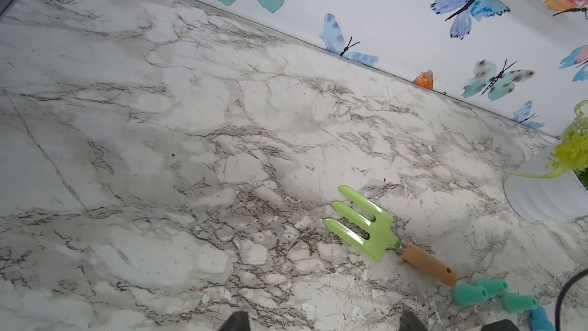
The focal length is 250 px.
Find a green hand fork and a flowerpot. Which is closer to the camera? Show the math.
Green hand fork: pixel (383, 241), depth ≈ 33.4 cm
Flowerpot: pixel (544, 199), depth ≈ 43.0 cm
Depths: 33.4 < 43.0
Closer to the camera: green hand fork
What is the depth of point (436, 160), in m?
0.454
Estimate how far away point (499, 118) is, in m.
0.616
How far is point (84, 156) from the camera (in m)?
0.250
